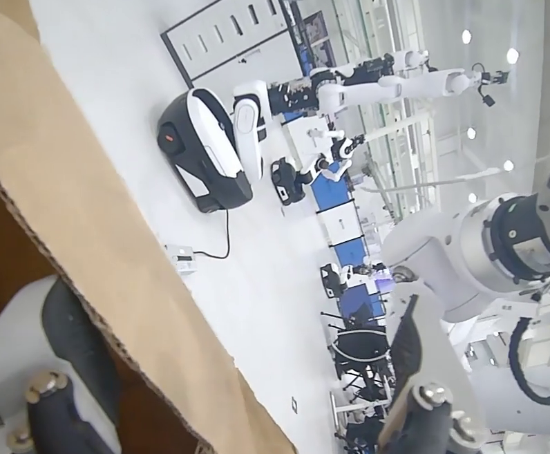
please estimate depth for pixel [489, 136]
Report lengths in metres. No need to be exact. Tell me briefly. 7.8 meters, roughly.
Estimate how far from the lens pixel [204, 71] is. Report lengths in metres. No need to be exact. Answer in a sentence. I'd estimate 2.6 meters.
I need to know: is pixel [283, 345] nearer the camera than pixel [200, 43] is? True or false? false
